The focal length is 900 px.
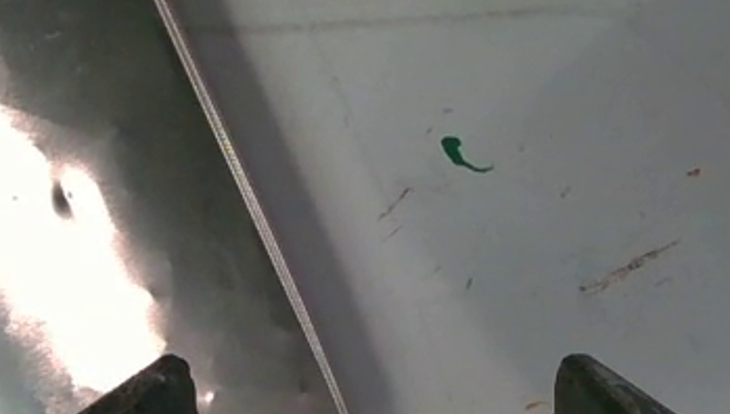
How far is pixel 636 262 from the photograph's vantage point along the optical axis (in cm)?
20.4

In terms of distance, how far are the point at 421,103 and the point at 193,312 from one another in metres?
0.073

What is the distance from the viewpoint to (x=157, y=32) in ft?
0.658

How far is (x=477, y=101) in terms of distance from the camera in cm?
19.9

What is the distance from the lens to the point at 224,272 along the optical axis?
0.695 ft

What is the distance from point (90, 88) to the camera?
0.672ft

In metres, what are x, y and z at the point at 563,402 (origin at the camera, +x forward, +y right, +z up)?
(0.139, 0.031, -0.031)

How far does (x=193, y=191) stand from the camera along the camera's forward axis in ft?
0.683

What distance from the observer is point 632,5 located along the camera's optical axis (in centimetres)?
19.2

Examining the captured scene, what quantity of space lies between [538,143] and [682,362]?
0.063 meters

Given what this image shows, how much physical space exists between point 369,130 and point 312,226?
1.02 inches

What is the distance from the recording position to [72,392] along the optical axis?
8.74 inches

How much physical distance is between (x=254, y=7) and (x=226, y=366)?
0.085 meters

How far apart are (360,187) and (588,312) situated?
60mm

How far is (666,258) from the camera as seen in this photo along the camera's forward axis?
20.3cm

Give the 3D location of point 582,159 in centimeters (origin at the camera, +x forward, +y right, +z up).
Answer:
(20.0, 4.8, 1.0)

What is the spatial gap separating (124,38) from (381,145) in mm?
61

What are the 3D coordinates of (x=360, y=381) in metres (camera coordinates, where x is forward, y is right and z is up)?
(0.216, -0.001, -0.042)
